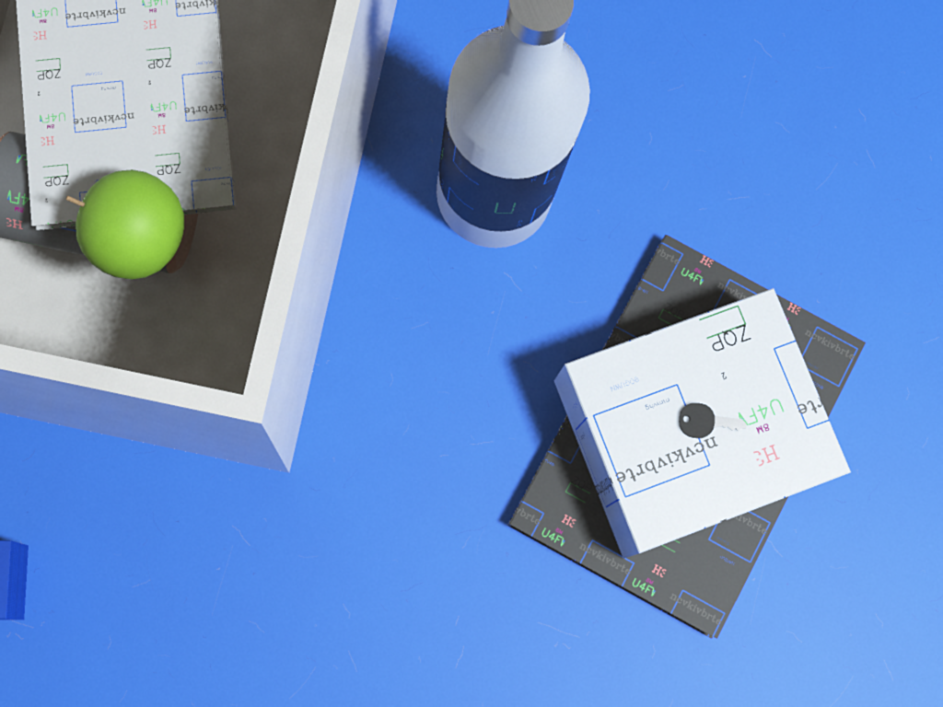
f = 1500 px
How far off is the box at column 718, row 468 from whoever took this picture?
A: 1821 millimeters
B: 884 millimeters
B

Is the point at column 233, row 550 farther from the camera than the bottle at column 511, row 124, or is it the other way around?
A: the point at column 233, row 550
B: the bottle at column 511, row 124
A

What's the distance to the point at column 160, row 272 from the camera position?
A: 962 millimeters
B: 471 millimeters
A

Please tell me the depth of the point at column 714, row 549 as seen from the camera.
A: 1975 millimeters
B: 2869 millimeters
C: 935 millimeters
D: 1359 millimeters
C

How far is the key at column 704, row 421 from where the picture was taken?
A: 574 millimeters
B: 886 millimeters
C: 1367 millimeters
B

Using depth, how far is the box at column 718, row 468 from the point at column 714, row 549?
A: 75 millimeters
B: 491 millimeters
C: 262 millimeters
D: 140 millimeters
A

